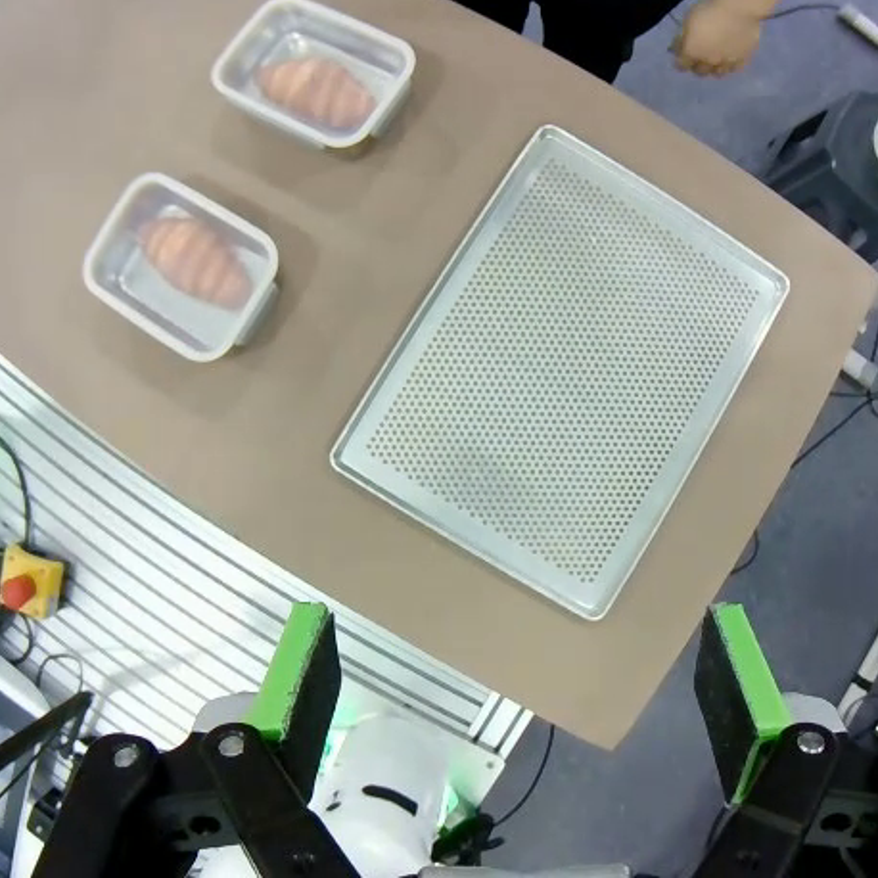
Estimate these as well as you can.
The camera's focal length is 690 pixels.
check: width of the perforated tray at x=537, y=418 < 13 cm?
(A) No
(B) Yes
A
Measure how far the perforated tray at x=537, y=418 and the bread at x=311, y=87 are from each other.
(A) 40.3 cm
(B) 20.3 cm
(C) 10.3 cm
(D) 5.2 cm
A
